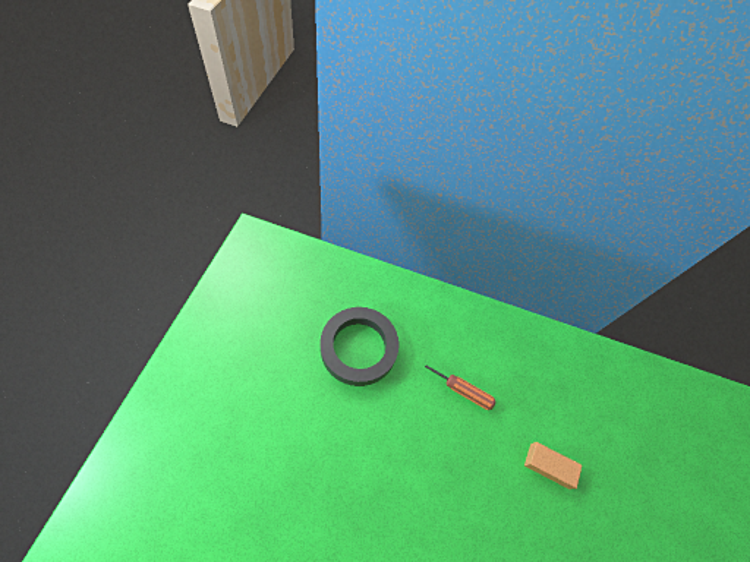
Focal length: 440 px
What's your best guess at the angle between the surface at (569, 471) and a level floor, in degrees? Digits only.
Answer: 0
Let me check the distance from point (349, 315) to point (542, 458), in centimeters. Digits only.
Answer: 32.1
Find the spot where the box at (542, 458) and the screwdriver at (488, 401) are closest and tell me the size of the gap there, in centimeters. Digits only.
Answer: 6.7
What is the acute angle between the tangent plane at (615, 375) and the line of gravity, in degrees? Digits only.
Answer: 90
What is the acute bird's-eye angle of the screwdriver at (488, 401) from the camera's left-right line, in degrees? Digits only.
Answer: 30
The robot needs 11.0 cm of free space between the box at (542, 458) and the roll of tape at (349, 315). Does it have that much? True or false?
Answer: true
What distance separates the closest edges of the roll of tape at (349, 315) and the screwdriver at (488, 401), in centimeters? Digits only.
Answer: 4.3
